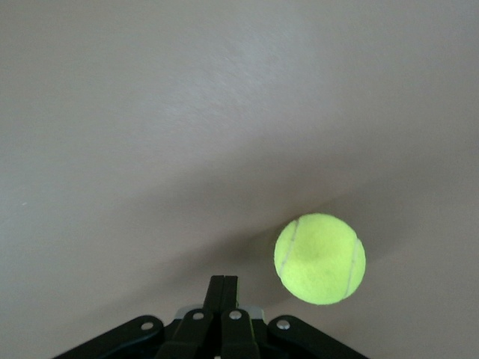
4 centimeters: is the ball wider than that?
Yes.
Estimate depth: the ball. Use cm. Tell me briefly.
19.2 centimeters or so.
